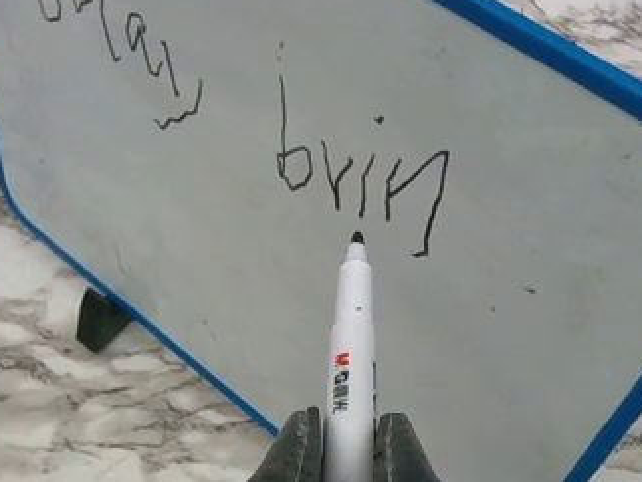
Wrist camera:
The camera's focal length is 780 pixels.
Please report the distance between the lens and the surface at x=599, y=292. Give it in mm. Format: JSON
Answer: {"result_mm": 188}
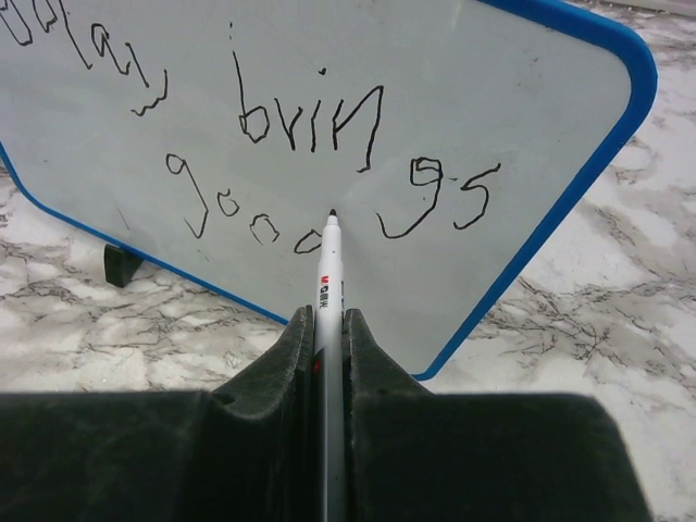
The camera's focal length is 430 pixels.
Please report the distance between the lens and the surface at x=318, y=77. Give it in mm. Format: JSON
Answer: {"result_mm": 151}
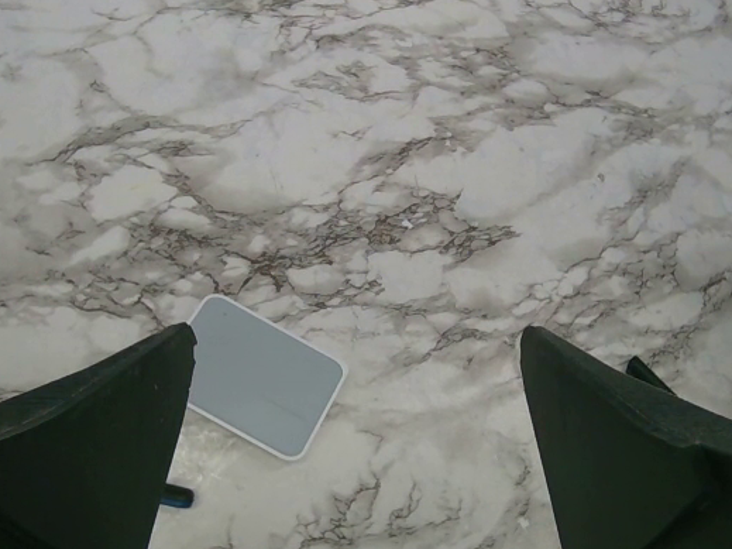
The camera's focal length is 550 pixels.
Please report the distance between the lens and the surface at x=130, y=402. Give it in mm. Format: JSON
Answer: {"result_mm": 113}
